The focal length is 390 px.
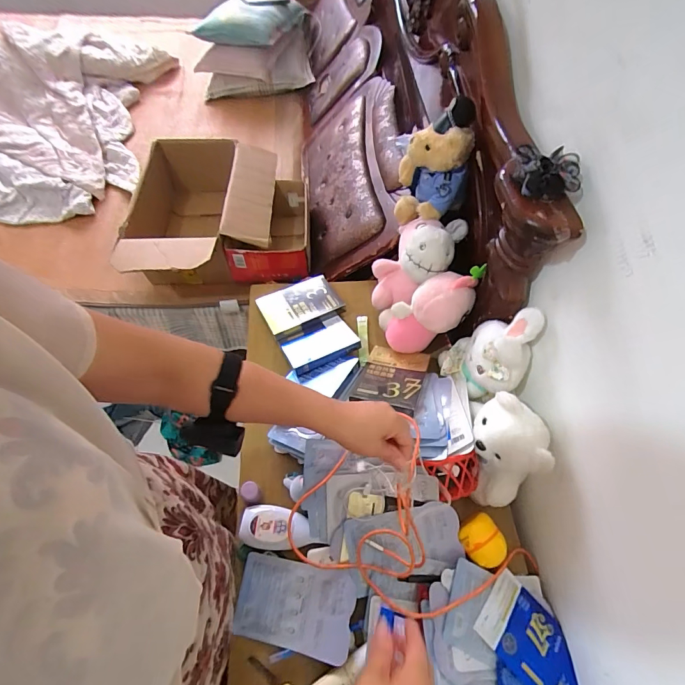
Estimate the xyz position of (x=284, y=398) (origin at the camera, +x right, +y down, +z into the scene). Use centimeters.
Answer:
(-6.7, 6.5, 45.0)

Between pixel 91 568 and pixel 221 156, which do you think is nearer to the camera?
pixel 91 568

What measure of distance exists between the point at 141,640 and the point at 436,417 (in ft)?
1.793

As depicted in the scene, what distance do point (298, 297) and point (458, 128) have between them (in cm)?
46.7

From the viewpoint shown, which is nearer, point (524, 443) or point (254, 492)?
point (524, 443)

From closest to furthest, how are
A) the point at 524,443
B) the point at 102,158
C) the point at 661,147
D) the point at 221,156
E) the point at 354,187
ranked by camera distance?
the point at 661,147 → the point at 524,443 → the point at 354,187 → the point at 221,156 → the point at 102,158

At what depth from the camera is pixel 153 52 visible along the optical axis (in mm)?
1646

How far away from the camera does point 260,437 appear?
2.521 feet

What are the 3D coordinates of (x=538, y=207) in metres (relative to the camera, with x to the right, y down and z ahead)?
(0.274, -0.188, 0.539)

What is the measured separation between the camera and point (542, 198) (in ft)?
1.719

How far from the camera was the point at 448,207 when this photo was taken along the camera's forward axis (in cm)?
81.1

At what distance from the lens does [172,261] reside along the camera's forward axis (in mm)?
892

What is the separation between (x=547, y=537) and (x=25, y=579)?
0.707 meters

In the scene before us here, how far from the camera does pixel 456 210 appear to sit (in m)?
0.846

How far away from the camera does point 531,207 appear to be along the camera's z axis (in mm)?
545

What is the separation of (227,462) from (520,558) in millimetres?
942

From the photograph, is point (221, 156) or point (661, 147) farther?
point (221, 156)

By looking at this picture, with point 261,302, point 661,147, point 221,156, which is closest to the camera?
point 661,147

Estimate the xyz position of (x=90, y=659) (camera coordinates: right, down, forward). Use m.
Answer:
(-0.142, 0.179, 0.218)

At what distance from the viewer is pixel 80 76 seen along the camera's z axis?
148.2 cm

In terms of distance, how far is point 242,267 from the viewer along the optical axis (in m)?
1.012

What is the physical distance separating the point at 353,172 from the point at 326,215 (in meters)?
0.136

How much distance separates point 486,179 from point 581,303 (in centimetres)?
32.8
